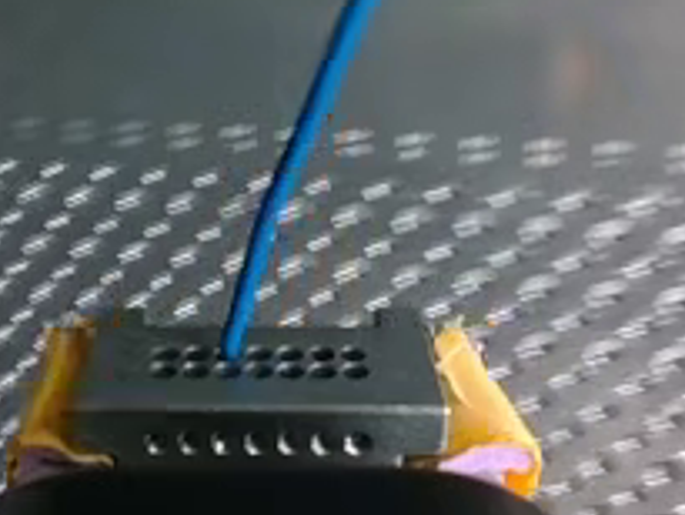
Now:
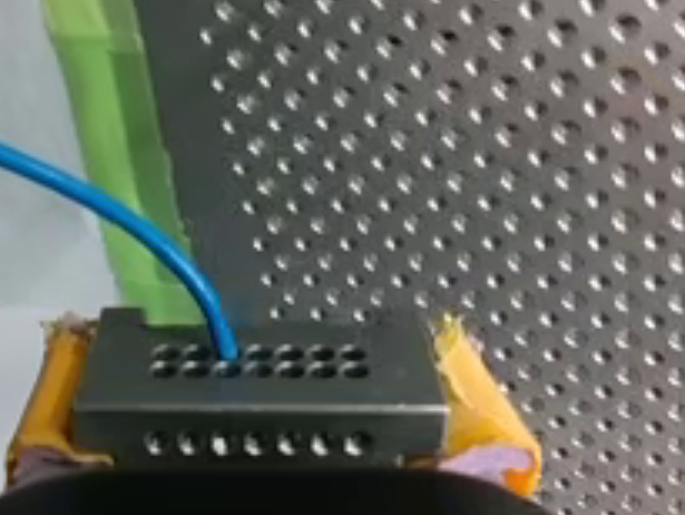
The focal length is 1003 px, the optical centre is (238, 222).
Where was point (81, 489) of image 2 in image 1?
on the gripper
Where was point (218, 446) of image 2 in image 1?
moved
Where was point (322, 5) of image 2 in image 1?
out of view
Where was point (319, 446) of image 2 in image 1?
moved
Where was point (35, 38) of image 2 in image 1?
out of view
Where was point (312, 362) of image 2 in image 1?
on the gripper
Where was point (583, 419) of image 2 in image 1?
out of view
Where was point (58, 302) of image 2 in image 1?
out of view
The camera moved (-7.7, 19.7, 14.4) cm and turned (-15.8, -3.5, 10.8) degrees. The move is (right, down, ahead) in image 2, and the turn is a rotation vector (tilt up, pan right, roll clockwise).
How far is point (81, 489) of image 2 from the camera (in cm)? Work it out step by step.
Match in image 1: it moves with the camera, so can't triangulate
Depth by eye ≈ 8.4 cm
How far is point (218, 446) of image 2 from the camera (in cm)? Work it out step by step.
Match in image 1: it moved, so can't triangulate
Depth by eye ≈ 11.4 cm
